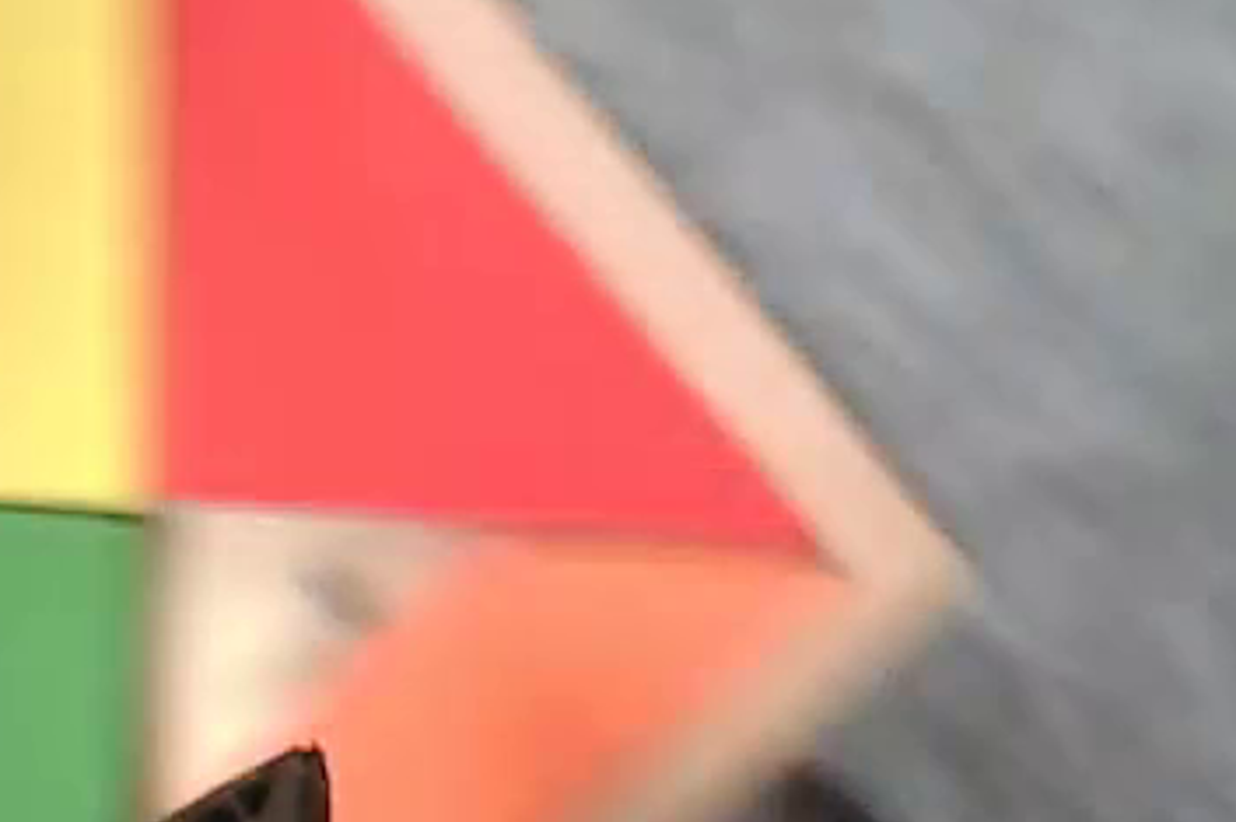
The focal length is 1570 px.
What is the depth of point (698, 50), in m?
0.165
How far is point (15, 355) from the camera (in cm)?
15.4
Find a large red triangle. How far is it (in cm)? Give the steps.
Pixel: (390, 344)
Edges: (165, 452), (497, 168)
Size in the image = √((497 - 165)² + (452 - 168)²) = 437 px
Physical size ≈ 4.4 cm
Distance = focal length × physical size / size in the image = 1570 × 4.4 / 437 = 15.8 cm
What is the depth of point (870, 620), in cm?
16.8
